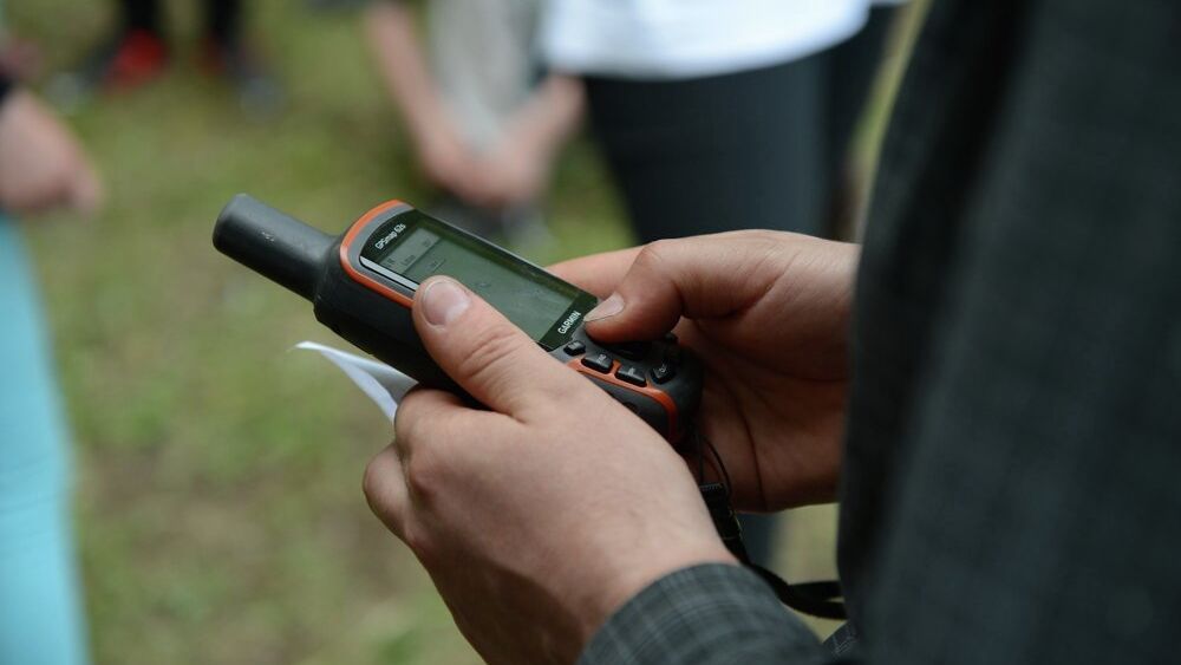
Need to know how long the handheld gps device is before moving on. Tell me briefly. 6.0 in end to end.
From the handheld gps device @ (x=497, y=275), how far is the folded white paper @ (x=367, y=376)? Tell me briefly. 2.1 in
